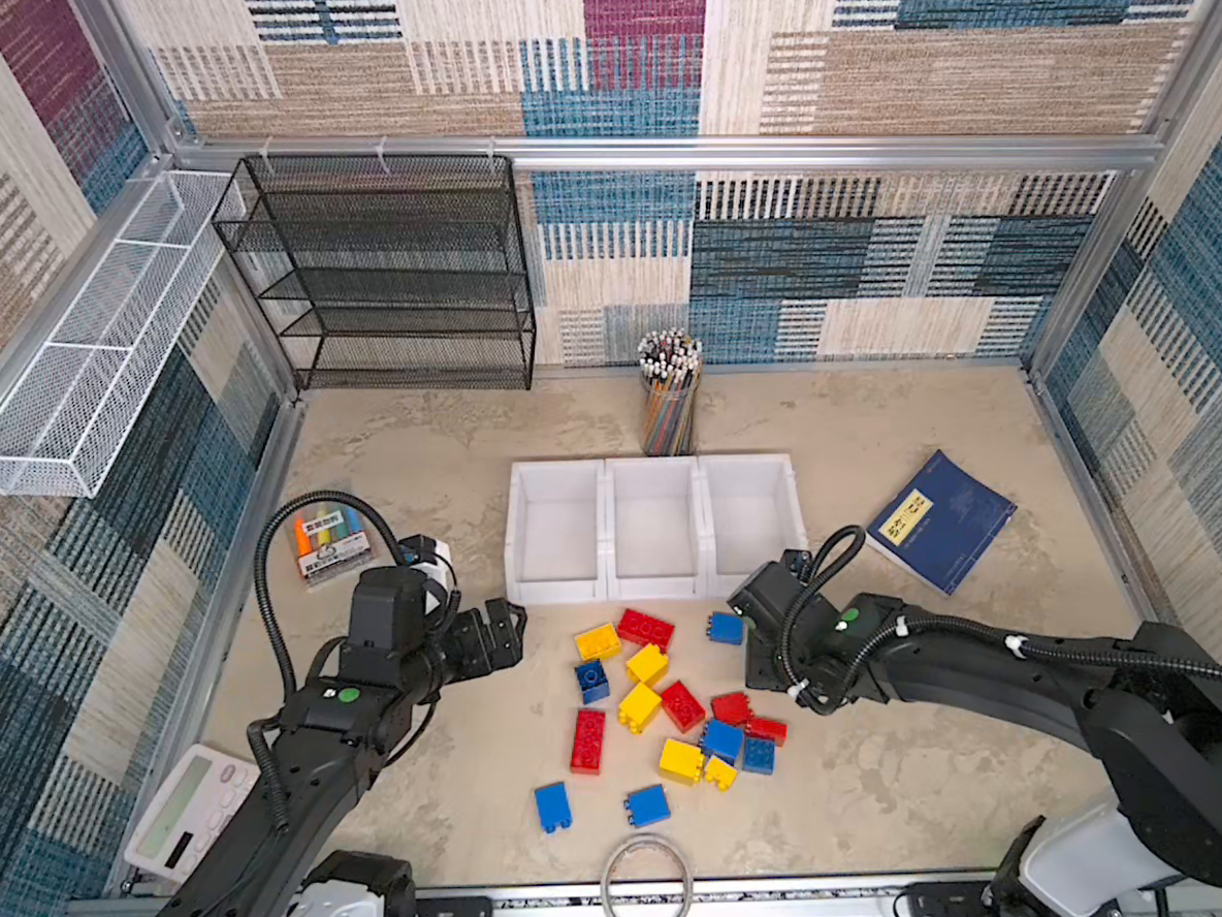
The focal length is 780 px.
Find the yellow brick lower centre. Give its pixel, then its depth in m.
(642, 703), 0.871 m
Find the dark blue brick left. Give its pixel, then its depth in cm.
(592, 677), 87.5 cm
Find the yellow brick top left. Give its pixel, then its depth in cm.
(602, 644), 93.2 cm
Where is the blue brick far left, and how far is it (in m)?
(553, 805), 0.818 m
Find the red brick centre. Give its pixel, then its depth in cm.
(677, 702), 88.4 cm
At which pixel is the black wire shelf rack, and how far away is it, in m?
(373, 272), 1.122 m
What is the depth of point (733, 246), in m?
1.101
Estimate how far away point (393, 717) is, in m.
0.605
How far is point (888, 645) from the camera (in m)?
0.602
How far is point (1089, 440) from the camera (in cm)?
114.5
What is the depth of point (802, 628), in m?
0.692
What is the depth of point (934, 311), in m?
1.198
